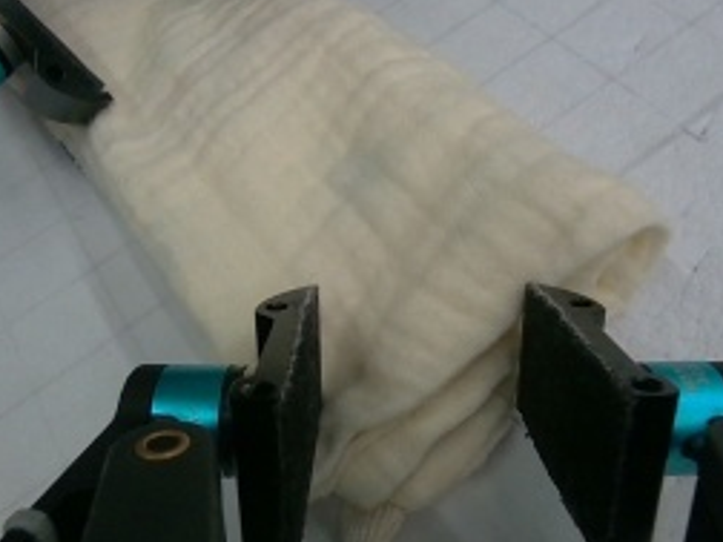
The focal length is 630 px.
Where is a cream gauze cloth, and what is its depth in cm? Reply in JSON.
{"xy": [302, 156], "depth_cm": 13.0}
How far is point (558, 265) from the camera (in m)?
0.100
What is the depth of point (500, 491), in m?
0.105
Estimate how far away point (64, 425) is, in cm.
12.7
